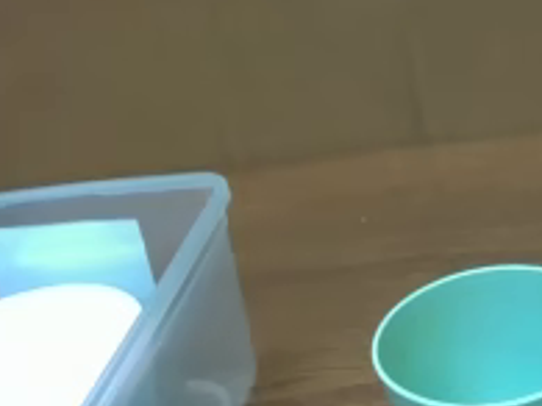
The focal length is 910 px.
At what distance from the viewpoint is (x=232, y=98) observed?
2.150 feet

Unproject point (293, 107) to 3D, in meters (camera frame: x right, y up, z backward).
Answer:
(0.018, 0.068, -0.646)

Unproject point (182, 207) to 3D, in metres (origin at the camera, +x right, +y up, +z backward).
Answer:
(-0.037, -0.001, -0.415)

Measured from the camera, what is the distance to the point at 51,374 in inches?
17.14

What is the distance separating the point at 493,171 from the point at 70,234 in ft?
0.880

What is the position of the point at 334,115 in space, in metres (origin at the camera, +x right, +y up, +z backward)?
(0.047, 0.062, -0.639)

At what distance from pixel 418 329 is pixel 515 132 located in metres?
0.328

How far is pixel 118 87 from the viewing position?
2.222 feet

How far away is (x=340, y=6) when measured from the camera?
600 mm

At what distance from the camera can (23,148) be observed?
725mm

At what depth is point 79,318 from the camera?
439 mm

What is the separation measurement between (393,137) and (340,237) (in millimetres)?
120

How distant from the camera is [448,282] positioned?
316 millimetres

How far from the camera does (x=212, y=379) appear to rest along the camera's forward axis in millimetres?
381

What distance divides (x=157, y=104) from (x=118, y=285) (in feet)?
0.833

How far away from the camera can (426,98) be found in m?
0.613
